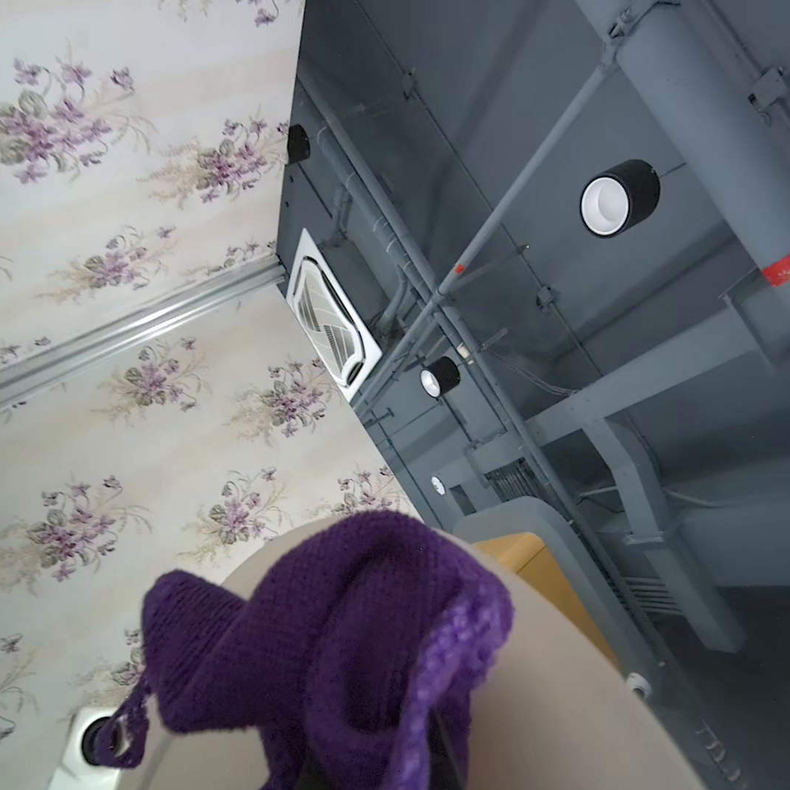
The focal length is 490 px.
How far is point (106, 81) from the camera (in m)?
0.446
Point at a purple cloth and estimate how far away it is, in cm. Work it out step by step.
Pixel: (363, 640)
Edges: (143, 675), (467, 744)
Apparent size = sqrt((467 - 143)^2 + (744 - 675)^2) = 331 px
True size ≈ 5.9 cm
Distance from the camera = focal length * true size / apparent size = 490 * 5.9 / 331 = 8.7 cm
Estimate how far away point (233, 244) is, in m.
0.770
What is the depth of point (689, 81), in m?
1.258
